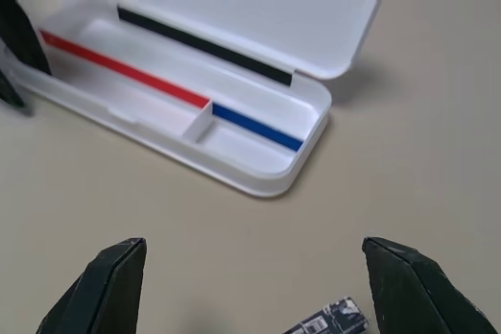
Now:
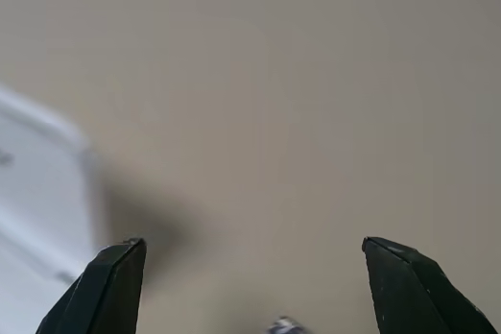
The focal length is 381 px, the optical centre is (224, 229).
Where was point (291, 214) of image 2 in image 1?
[384, 210]
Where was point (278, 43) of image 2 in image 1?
[428, 48]
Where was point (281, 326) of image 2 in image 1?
[342, 307]
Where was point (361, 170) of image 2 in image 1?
[470, 199]
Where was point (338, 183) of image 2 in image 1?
[442, 202]
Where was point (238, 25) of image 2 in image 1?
[393, 16]
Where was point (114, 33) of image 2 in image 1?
out of view
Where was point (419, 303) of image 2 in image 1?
on the gripper
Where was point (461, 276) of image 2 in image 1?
out of view
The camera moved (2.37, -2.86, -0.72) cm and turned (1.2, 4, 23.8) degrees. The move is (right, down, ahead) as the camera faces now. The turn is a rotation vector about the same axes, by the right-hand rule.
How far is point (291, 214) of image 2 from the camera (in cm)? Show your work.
Match in image 1: (384, 210)
Lens distortion: small
Without the rotation = (384, 210) rotated by (-1.2, -4, -23.8) degrees = (335, 162)
Shift in y = 162 - 214 = -52 px
Pixels from centre = 162 - 229 = -67 px
Depth = (focal length × move down - pixels from centre × move ahead) / shift = (381 × (-2.86) - (-67) × (-0.72)) / (-52) = (-1089.66 - 48.24) / (-52) = -1137.9 / (-52) = 21.9 cm
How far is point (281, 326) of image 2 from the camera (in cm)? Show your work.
Match in image 1: (342, 307)
Lens distortion: small
Without the rotation = (342, 307) rotated by (-1.2, -4, -23.8) degrees = (337, 265)
Shift in y = 265 - 326 = -61 px
Pixels from centre = 265 - 229 = 36 px
Depth = (focal length × move down - pixels from centre × move ahead) / shift = (381 × (-2.86) - 36 × (-0.72)) / (-61) = (-1089.66 - (-25.92)) / (-61) = -1063.74 / (-61) = 17.4 cm
